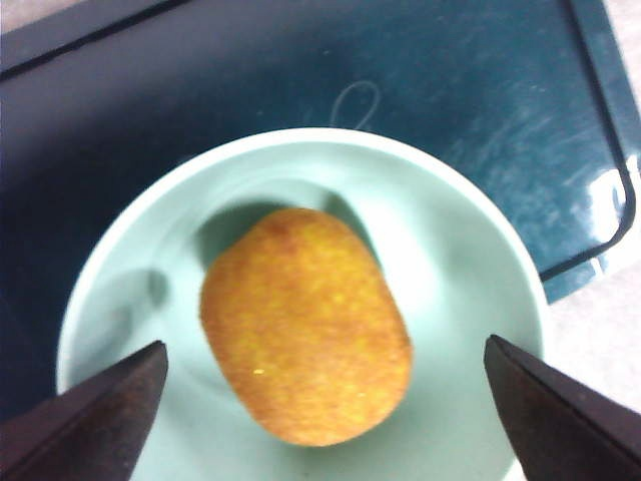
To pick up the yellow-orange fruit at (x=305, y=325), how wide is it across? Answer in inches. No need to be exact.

2 in

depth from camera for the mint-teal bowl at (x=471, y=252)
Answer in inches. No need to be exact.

5 in

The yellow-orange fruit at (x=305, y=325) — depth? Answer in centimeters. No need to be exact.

12 cm

